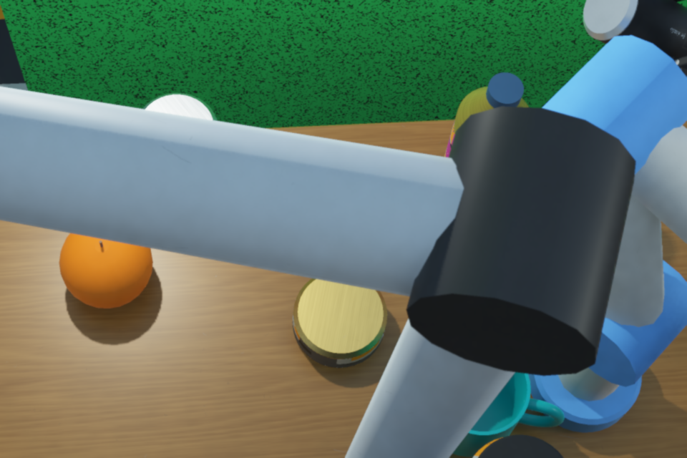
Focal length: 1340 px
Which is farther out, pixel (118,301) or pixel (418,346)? I'd go with pixel (118,301).
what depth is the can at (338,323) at That's 120.4 centimeters.
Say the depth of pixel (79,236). Pixel (79,236) sits about 118.4 centimeters away.
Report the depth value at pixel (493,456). 106.9 centimeters or so.
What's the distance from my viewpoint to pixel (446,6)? Maybe 181.0 centimeters.
